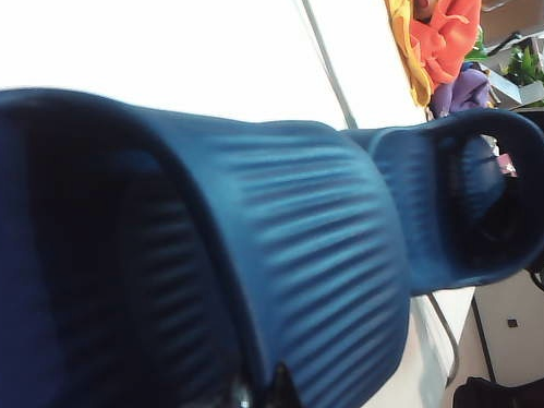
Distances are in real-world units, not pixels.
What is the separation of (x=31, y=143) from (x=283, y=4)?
13.18 inches

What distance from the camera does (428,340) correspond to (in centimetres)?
56.0

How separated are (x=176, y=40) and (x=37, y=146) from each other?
0.520 feet

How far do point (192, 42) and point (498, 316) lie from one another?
11.348 feet

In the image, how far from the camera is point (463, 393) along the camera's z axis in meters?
1.99

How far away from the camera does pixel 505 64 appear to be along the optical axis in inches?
53.61

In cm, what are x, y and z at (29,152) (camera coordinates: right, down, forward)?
(-5.8, -1.3, 12.3)

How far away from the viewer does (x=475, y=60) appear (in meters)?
0.87

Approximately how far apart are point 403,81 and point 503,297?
295.3 cm

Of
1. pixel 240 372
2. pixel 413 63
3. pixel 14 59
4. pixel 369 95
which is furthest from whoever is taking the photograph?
pixel 413 63

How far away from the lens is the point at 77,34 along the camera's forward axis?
0.21 meters

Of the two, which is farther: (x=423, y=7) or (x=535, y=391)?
(x=535, y=391)

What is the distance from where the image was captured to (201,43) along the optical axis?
0.29 metres

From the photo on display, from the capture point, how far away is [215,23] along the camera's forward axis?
30.5 cm

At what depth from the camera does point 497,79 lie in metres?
1.24

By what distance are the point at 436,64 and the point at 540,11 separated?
0.58 meters

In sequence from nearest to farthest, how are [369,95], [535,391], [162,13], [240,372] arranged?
[240,372] < [162,13] < [369,95] < [535,391]

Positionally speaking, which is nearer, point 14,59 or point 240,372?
point 240,372

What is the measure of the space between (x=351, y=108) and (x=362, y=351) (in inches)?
15.72

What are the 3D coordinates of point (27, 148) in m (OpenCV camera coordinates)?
(-0.058, -0.013, 0.123)

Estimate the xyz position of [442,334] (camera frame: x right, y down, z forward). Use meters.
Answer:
(0.213, 0.163, 0.614)

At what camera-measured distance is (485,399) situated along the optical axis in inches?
76.80

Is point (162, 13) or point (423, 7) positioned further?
point (423, 7)
